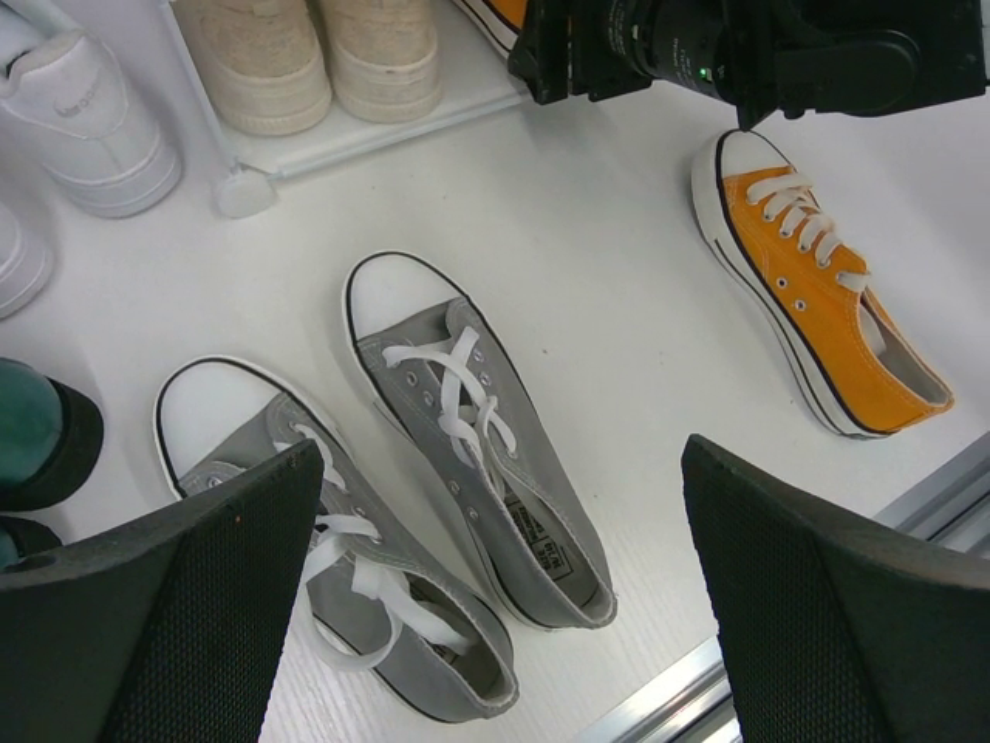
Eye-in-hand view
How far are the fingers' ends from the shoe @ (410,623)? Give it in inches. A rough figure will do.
7
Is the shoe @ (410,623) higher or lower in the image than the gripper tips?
lower
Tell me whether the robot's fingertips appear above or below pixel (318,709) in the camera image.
above
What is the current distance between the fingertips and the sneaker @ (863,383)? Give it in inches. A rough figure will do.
13
